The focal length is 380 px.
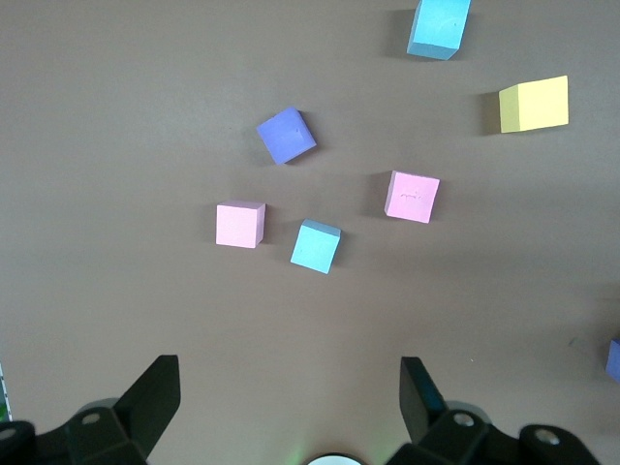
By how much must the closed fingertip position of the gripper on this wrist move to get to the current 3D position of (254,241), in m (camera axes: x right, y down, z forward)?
(-0.077, -0.055, 0.398)

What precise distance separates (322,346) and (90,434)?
582 mm

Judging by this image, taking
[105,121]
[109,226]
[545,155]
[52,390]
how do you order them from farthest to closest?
[52,390] → [109,226] → [105,121] → [545,155]

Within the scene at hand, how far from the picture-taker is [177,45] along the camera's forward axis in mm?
568

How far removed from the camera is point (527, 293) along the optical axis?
1.981 feet

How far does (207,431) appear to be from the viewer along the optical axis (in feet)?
2.36

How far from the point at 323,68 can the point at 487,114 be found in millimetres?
253

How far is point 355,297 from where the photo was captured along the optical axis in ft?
2.08

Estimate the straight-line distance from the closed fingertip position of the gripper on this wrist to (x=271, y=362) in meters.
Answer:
0.54

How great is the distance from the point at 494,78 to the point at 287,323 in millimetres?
501

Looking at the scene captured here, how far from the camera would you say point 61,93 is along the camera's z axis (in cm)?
59.9

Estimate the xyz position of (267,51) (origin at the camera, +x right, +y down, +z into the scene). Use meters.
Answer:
(-0.068, -0.277, 0.559)

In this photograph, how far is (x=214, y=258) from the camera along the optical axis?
2.099ft

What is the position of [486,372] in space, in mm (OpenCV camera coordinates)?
(298, 233, 640)

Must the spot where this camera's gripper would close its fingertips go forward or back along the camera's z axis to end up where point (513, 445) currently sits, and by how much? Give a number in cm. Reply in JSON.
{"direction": "back", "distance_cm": 6.3}

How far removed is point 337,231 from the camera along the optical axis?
586 millimetres

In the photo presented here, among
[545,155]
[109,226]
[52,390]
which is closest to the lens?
[545,155]

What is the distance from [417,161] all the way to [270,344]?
1.302ft

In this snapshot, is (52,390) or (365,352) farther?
(52,390)

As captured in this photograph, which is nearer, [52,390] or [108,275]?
[108,275]

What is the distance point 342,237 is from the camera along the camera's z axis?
2.008ft

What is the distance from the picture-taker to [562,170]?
1.831 ft

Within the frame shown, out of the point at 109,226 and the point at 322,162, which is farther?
the point at 109,226

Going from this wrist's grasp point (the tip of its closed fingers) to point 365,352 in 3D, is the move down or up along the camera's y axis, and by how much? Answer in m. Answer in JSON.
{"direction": "down", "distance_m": 0.139}

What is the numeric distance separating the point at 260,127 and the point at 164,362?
43.5cm

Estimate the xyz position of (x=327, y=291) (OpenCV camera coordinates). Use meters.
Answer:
(0.025, 0.092, 0.634)

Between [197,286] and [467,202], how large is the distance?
46.9 centimetres
